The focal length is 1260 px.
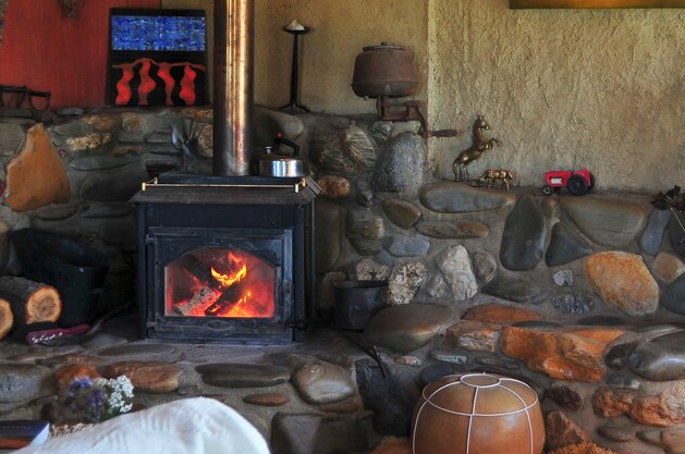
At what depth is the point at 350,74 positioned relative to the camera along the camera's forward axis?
5.29 metres

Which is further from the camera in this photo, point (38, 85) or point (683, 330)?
point (38, 85)

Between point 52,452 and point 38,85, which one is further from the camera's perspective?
point 38,85

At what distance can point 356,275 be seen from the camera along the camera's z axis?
515 cm

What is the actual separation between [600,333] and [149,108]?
7.29 feet

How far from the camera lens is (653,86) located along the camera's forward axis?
482 cm

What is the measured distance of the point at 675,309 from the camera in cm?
471

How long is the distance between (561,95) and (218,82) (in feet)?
4.52

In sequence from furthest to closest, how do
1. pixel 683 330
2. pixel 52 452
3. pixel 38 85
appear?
pixel 38 85 > pixel 683 330 > pixel 52 452

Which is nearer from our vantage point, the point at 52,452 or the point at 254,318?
the point at 52,452

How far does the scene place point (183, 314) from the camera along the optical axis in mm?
4900

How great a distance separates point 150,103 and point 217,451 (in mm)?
3807

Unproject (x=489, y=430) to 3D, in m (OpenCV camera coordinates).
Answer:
(0.49, 0.68, 4.25)

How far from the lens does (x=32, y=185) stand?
17.0 feet

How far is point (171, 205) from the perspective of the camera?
4800 millimetres

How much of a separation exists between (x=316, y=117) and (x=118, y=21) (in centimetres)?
104

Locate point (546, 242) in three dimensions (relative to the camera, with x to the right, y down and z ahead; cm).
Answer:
(79, 6, 488)

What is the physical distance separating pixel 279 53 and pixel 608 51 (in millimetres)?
1444

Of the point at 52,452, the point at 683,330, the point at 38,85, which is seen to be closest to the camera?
the point at 52,452

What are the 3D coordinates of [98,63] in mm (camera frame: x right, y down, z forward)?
(-1085, -726, 5576)

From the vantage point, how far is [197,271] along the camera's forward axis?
4878mm

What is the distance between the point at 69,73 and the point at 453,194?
5.85 feet

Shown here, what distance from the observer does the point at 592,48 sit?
16.1 ft
